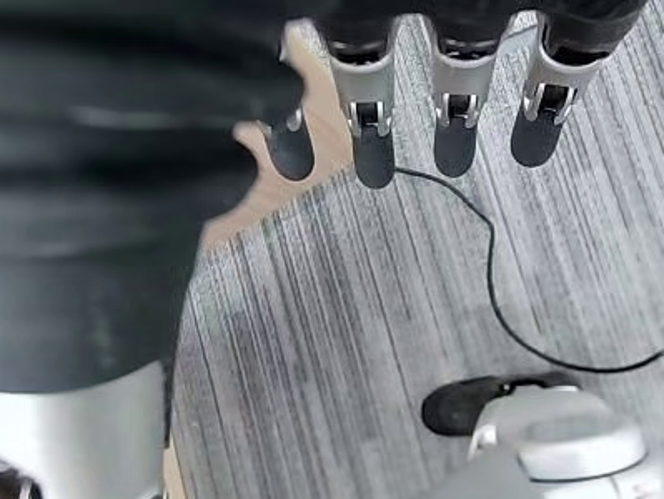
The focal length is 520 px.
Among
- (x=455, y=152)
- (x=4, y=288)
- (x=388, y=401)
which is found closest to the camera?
(x=4, y=288)

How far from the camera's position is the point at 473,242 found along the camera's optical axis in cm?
64.4

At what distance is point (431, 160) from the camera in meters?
0.68

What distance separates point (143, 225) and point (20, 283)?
0.01 meters

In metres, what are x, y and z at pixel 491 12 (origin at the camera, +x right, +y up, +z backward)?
(0.023, 0.033, -0.076)

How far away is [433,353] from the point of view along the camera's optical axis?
63.6 cm

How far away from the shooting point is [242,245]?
75.9cm

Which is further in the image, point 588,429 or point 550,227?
point 550,227

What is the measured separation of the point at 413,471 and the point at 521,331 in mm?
215

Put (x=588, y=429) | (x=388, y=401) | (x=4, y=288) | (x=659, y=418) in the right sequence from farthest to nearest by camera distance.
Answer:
(x=388, y=401), (x=659, y=418), (x=588, y=429), (x=4, y=288)

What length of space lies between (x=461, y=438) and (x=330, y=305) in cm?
23.6

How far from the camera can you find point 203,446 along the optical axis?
72.7 cm

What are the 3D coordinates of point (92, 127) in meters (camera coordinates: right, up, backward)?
(-0.022, 0.011, -0.050)

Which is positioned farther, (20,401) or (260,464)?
(260,464)

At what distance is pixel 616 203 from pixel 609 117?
10.4 centimetres

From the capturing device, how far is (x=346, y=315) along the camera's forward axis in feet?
2.25

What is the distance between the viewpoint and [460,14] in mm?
77

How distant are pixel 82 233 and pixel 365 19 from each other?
0.166 ft

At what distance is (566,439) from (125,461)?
0.27m

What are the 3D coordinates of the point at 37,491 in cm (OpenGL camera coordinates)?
(-4.2, -3.5, -7.5)

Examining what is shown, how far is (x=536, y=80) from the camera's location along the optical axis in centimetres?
13.8

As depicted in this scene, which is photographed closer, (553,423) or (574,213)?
(553,423)

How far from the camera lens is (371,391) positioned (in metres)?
0.65
